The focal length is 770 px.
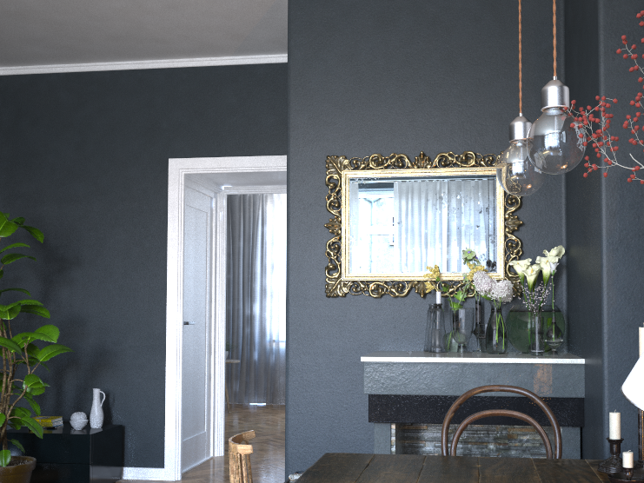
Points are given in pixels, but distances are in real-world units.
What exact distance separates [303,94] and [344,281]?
1062 mm

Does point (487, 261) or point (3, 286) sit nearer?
point (487, 261)

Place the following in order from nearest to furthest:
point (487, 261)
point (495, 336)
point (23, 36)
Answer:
1. point (495, 336)
2. point (487, 261)
3. point (23, 36)

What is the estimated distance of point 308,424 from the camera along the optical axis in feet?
13.5

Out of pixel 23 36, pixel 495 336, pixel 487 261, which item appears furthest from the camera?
pixel 23 36

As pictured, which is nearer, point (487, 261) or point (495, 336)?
point (495, 336)

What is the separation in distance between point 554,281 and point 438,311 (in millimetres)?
648

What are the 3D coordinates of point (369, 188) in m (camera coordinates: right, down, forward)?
(0.26, -0.28, 4.17)

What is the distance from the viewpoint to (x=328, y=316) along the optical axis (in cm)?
416

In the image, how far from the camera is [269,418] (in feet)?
28.3

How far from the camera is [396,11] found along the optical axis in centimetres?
425

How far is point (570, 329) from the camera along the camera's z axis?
3795 mm

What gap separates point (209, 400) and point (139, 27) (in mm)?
2908

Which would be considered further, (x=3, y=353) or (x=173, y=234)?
(x=173, y=234)

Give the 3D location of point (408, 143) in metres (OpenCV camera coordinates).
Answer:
(0.47, -0.53, 4.17)

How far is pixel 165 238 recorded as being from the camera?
560 cm

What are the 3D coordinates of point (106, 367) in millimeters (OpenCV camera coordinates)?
(-1546, 905, 5599)

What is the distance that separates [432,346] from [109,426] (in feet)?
8.71

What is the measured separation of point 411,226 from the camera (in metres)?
4.10

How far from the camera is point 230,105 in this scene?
5599 mm

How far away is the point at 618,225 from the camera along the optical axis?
287 cm

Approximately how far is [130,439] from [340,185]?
261cm

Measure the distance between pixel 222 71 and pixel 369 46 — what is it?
1.69 m
